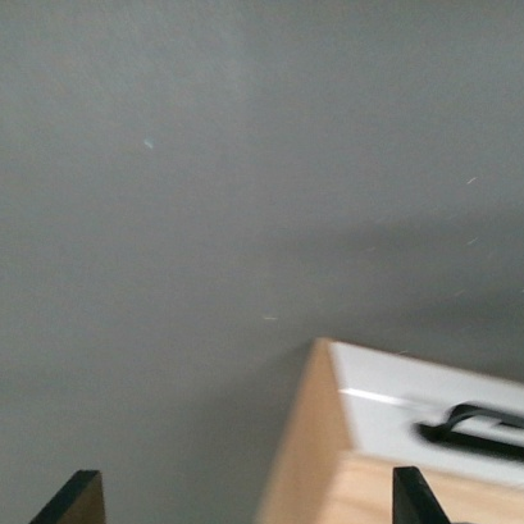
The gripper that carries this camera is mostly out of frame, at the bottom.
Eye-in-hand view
Prompt: Could you tell me how far to the left or right the box at (309,514) is from the fingers? Round it. Tell me briefly.
Response: Probably 3 cm right.

Prompt: Report the depth value at the box at (309,514). Round it. Answer in a sentence.
Response: I'd say 38 cm.

Prompt: What's the vertical misalignment between the gripper heading and the box at (309,514), seen in the wrist cam? Round it. Answer in a sentence.
Response: Nudge it 11 cm down.

